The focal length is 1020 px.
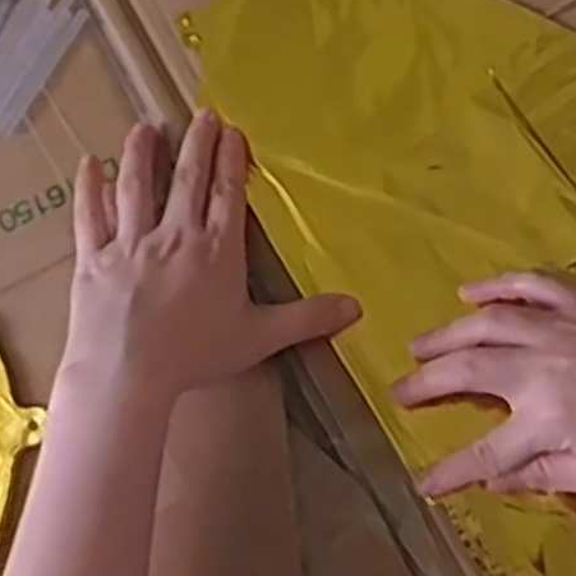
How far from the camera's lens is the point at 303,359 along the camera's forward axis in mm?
478

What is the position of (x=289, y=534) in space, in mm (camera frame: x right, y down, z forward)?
(1, 109, 466)

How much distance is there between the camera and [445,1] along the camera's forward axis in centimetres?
52.2

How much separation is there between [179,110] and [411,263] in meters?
0.149

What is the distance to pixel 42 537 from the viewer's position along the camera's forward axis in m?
0.394

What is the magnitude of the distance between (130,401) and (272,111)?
177mm

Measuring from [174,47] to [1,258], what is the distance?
13.9cm

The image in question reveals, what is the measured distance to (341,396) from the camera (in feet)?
1.557

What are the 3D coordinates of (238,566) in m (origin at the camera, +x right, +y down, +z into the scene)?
(-0.021, 0.121, 0.464)

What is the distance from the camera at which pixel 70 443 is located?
0.408 metres

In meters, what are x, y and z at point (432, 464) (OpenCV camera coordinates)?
(0.066, 0.079, 0.464)

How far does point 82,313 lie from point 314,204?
0.124m

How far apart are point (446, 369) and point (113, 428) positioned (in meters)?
0.141

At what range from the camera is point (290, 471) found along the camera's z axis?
47.2 cm

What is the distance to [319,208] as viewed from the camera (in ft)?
1.649

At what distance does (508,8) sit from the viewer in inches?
20.33

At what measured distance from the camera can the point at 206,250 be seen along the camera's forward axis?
0.472 metres

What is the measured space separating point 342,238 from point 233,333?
7.8 centimetres
